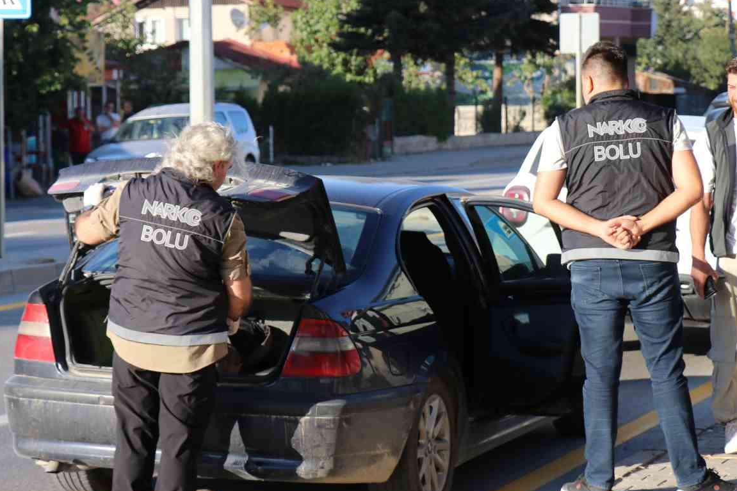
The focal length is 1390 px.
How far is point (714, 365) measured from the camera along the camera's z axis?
6722mm

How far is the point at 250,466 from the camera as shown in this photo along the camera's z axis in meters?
5.34

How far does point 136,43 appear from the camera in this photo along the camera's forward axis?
4527 centimetres

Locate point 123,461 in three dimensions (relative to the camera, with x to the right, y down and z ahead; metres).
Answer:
(-0.92, 0.81, 5.23)

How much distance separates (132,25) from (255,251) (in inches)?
2230

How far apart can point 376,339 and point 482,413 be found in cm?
105

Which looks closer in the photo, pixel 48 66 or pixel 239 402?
pixel 239 402

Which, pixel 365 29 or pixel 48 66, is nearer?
pixel 48 66

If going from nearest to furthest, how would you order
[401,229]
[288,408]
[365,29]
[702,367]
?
[288,408]
[401,229]
[702,367]
[365,29]

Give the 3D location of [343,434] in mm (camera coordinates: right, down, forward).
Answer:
(-95, 721, 5301)

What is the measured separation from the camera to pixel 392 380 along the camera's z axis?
5508 mm

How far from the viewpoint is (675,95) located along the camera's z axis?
57.8 m

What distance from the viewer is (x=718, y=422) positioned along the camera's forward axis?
6.81 metres

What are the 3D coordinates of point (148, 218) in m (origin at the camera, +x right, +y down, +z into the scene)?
(-0.80, -0.10, 5.07)

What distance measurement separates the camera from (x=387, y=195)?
6.19m

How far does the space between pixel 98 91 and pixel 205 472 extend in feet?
143

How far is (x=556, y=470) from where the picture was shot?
6.82m

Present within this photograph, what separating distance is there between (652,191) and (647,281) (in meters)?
0.36

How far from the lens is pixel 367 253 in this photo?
5.78m

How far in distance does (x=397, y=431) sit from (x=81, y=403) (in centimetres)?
126

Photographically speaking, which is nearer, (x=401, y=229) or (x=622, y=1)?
(x=401, y=229)

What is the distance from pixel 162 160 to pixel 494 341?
1.86 meters

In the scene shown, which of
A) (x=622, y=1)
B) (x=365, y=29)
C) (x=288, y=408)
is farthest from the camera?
(x=622, y=1)
